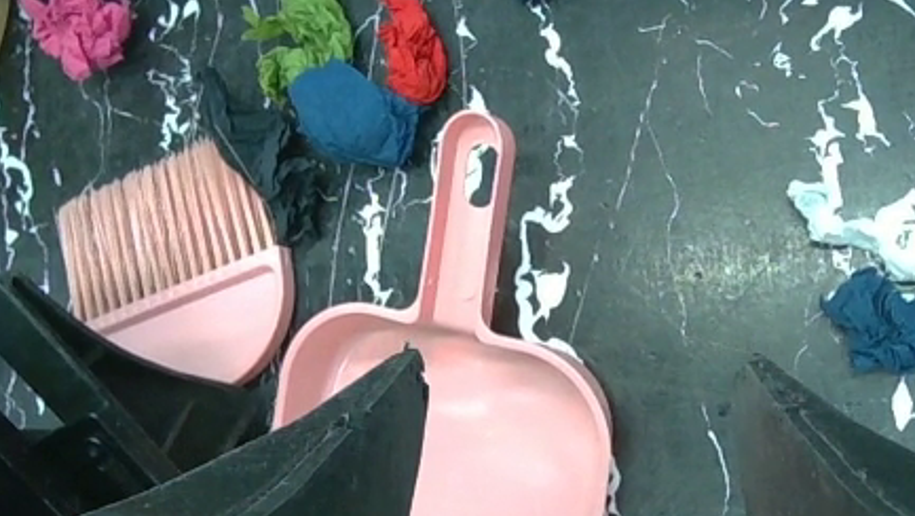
To center on the pink dustpan near (x=478, y=447), the arm must translate left.
The fingertips would come level with the pink dustpan near (x=478, y=447) after a forward move of 78 mm.
